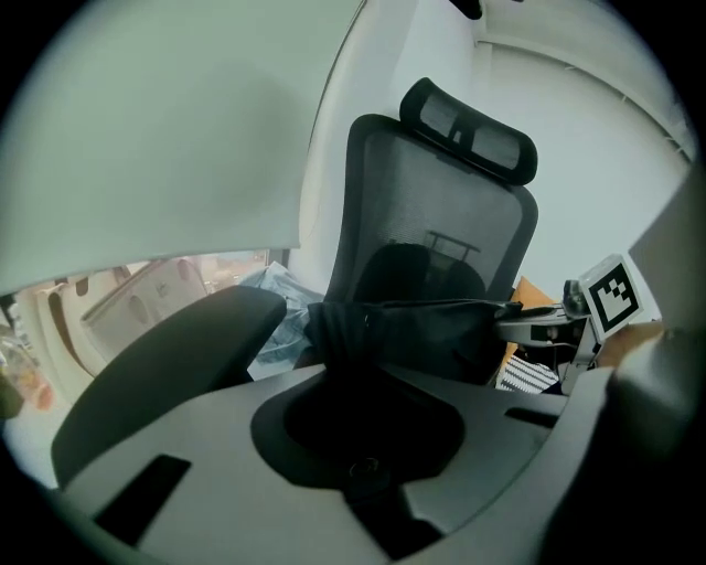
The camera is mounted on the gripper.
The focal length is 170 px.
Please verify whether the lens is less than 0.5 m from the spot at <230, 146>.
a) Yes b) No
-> a
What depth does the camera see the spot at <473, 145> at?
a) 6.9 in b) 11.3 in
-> b
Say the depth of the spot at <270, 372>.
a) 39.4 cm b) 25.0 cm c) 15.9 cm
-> a
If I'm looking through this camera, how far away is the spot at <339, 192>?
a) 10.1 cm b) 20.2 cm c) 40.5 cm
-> c
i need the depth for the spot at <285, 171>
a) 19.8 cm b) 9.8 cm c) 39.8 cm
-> c
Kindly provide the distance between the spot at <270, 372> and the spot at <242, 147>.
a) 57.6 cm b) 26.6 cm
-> a
